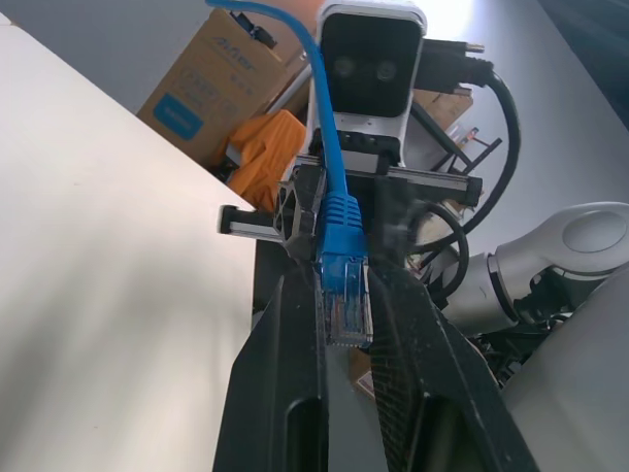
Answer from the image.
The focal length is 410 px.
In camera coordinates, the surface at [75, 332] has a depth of 25.3 cm.
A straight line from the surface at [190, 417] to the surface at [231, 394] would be 23.8 cm long.
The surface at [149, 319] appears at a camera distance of 30.6 cm.
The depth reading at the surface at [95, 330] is 26.5 cm.
